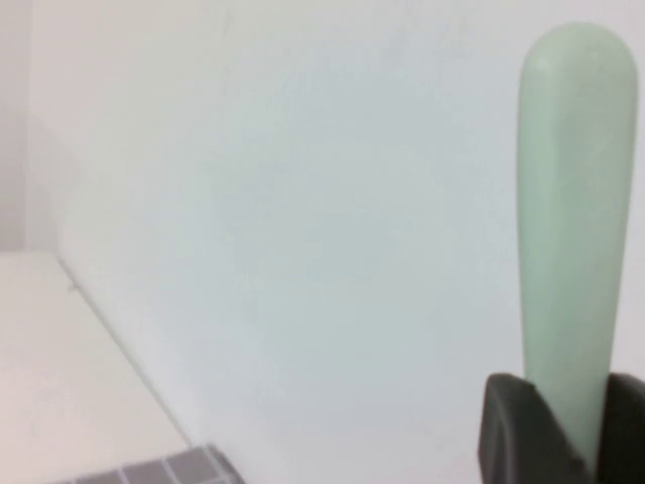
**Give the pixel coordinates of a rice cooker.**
no rice cooker in this image

**What's the distance from my viewpoint to the mint-green spoon? (in centimeters) Leave out the unit.**
9.7

**Pixel (x=478, y=57) vs pixel (x=332, y=82), which is nearer the lens?**
pixel (x=478, y=57)

